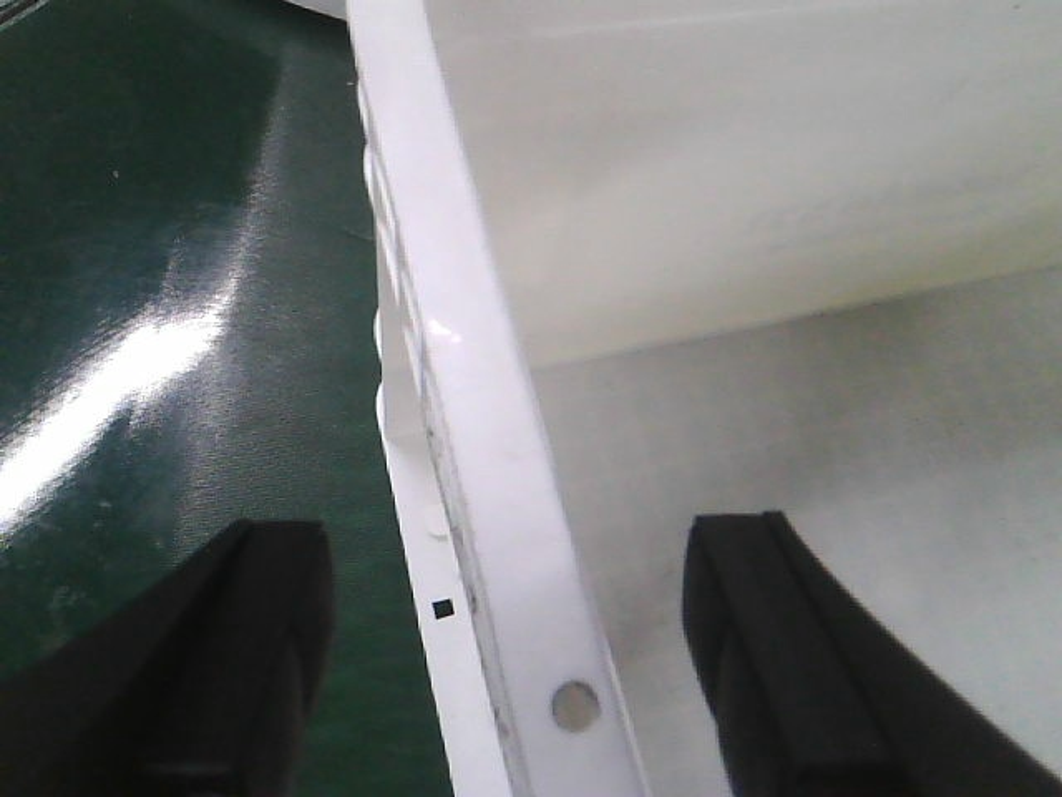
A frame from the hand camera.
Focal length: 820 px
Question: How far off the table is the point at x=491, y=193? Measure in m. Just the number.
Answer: 0.16

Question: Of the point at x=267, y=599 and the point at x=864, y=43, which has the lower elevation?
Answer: point at x=864, y=43

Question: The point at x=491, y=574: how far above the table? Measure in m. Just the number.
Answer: 0.23

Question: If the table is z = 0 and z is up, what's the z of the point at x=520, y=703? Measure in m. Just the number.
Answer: 0.23

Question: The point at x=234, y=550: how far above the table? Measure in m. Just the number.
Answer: 0.23

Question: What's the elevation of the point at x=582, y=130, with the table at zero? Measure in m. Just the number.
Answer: 0.18

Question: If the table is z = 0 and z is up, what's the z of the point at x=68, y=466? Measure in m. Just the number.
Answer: 0.00

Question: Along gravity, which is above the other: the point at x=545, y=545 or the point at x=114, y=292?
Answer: point at x=545, y=545

